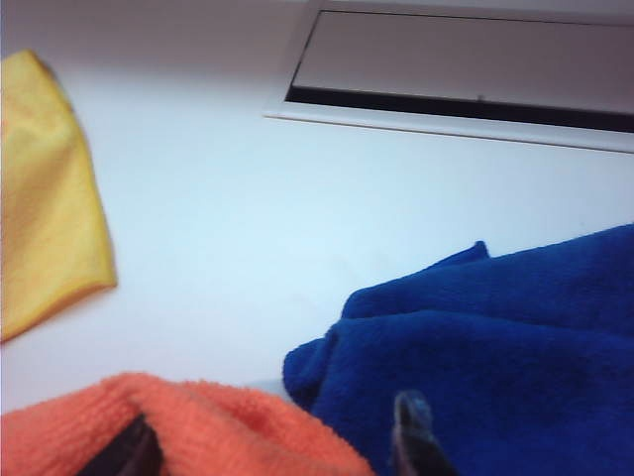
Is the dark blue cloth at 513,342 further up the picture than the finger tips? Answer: Yep.
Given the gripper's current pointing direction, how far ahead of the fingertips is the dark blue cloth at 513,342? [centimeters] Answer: 7.1 cm in the pointing direction.
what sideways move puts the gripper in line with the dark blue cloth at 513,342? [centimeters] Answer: From here, 8.3 cm right.
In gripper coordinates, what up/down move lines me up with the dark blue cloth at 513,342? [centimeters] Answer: You'd move 4.8 cm down.
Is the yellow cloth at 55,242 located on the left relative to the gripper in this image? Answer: yep
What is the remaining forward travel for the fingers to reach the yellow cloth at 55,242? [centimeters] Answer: 14.5 cm from the fingertips.
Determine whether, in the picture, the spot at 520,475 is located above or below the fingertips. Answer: In the picture, the spot at 520,475 is below the fingertips.
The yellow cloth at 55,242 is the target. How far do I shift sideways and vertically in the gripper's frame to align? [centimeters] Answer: The gripper should go 14.0 cm left and 5.1 cm down.
